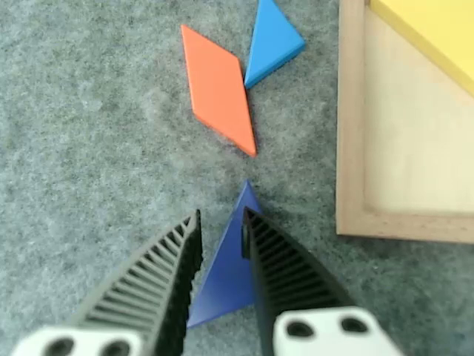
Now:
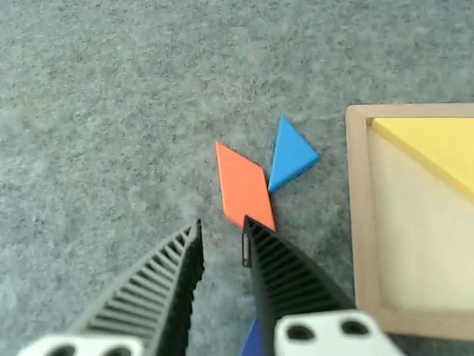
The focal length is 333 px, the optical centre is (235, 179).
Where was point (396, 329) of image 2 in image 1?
[377, 233]
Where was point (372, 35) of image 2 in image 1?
out of view
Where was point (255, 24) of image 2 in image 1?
out of view
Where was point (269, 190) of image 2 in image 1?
[245, 85]
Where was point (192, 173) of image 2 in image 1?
[154, 65]
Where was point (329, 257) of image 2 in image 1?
[311, 160]
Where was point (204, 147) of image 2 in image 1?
[168, 32]
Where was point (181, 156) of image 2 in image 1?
[140, 44]
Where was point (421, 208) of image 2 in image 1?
[416, 104]
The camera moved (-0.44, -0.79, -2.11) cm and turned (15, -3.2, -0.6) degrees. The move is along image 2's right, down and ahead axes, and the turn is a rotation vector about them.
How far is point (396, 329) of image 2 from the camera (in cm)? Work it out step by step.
Match in image 1: (377, 233)
Lens distortion: small
Corrected for the turn = (377, 233) rotated by (-15, 3.2, 0.6) degrees = (412, 334)
Disparity in x = 412 - 396 = 16 px
Pixels from centre = 412 - 235 = 177 px
Depth = (focal length * move right - pixels from centre * move ahead) / disparity = (333 * (-0.44) - 177 * (-2.11)) / 16 = (-146.52 - (-373.47)) / 16 = 226.95 / 16 = 14.2 cm
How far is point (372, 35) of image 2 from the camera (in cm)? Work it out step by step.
Match in image 1: out of view, so can't triangulate
Estimated depth ~ 22.8 cm
